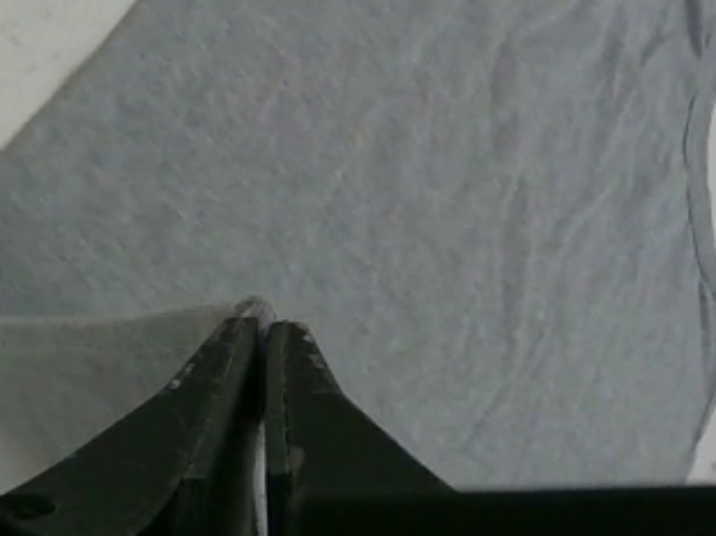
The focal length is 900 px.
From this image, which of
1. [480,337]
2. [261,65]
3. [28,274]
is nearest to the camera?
[28,274]

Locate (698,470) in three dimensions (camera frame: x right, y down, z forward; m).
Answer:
(0.209, 0.125, 0.573)

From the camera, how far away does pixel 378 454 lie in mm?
89

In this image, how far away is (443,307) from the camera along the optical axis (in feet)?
1.401

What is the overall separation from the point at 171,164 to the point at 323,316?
93 mm

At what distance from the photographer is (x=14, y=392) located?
288mm

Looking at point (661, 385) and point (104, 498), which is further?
point (661, 385)

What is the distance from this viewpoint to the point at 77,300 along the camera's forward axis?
0.308 metres

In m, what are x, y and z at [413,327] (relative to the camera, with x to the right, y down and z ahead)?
(0.024, 0.027, 0.414)

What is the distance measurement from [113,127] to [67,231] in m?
0.042

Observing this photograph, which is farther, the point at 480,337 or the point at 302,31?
the point at 480,337

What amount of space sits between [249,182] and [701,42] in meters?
0.374

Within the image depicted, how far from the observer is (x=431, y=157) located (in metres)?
0.426

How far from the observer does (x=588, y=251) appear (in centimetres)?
50.5

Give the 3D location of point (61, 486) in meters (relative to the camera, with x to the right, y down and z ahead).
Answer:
(-0.027, 0.020, 0.079)

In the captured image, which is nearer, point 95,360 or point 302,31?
point 95,360

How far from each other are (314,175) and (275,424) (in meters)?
0.287

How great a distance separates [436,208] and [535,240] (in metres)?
0.074

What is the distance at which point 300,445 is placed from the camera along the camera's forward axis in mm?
91

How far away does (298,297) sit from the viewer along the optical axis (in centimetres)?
37.2

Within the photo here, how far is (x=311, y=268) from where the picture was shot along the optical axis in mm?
377

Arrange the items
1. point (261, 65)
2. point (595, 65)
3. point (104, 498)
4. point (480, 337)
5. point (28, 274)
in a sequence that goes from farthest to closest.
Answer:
point (595, 65) → point (480, 337) → point (261, 65) → point (28, 274) → point (104, 498)
